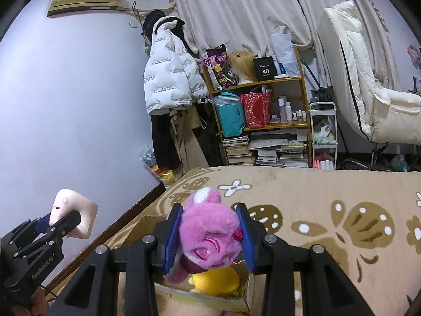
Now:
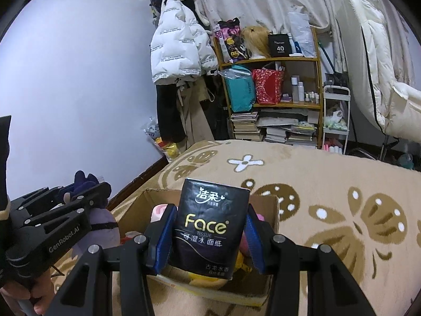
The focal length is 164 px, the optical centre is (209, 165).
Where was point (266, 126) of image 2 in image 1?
[257, 148]
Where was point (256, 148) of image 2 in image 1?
[244, 173]
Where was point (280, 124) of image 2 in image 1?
[271, 145]
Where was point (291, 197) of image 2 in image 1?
[275, 216]
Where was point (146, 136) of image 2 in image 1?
[143, 163]
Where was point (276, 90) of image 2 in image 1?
[264, 113]
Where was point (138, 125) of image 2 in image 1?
[135, 152]
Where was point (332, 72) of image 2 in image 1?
[317, 88]
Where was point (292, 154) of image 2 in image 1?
[277, 176]
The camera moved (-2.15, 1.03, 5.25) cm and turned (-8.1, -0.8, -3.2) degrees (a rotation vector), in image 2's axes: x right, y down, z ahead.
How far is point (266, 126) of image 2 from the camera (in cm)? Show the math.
Same point in image 1: (257, 148)
Lens distortion: small
Without the rotation = (257, 148) rotated by (8.1, 0.8, 3.2) degrees = (262, 127)
Shift in x = 262 - 266 = -4 px, too small to triangulate
Depth ~ 112.4 cm
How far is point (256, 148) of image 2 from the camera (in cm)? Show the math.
Same point in image 1: (244, 173)
Lens distortion: small
Without the rotation = (244, 173) rotated by (8.1, 0.8, 3.2) degrees = (247, 152)
Shift in x = 247 - 256 = -9 px, too small to triangulate
Depth ~ 56.3 cm
